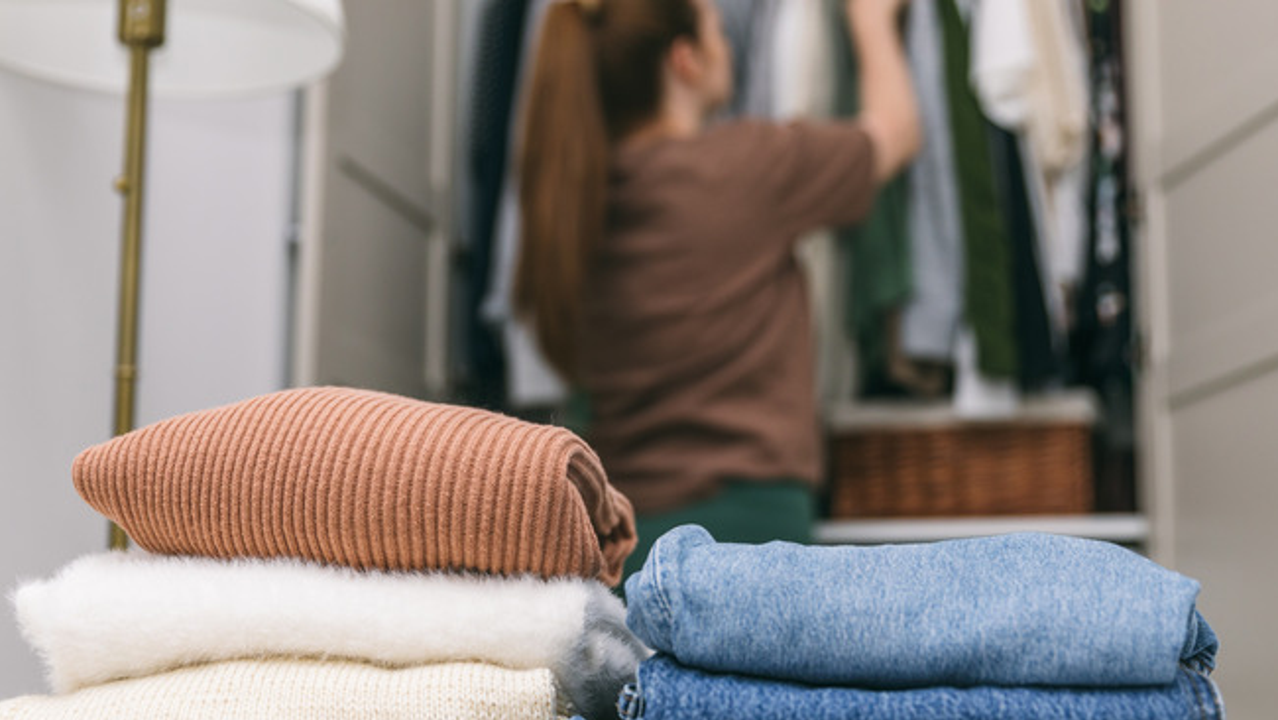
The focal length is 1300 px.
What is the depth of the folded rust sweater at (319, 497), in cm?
62.5
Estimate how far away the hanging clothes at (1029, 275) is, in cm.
190.0
